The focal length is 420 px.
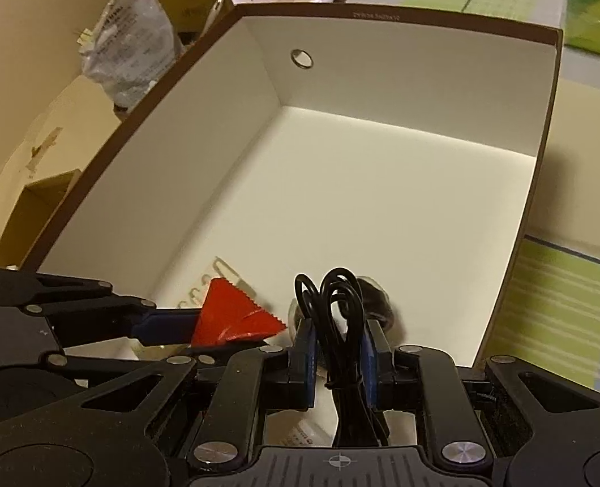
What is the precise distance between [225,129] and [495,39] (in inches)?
8.08

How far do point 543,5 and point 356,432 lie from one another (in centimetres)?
46.9

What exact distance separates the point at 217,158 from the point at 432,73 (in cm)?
17.3

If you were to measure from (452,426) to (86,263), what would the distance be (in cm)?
25.3

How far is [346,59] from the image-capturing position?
0.951ft

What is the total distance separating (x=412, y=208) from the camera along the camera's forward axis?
28.5 cm

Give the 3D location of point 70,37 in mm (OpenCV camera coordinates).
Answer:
(-852, -730, 1236)

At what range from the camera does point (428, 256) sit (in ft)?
0.864

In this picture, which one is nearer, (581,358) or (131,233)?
(581,358)

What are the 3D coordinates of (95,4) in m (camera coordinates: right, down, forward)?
(-0.781, -0.867, 1.248)

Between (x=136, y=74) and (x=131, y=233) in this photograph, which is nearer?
(x=131, y=233)

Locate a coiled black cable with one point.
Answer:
(335, 319)

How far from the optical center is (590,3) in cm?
25.8

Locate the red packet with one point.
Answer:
[233, 319]

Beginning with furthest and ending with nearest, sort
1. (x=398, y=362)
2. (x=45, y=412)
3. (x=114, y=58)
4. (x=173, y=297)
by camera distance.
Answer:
(x=114, y=58)
(x=173, y=297)
(x=398, y=362)
(x=45, y=412)

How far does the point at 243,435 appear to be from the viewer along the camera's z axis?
0.063 metres

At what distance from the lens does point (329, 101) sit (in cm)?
33.7

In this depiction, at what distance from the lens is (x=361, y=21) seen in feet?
0.827

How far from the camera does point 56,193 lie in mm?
780
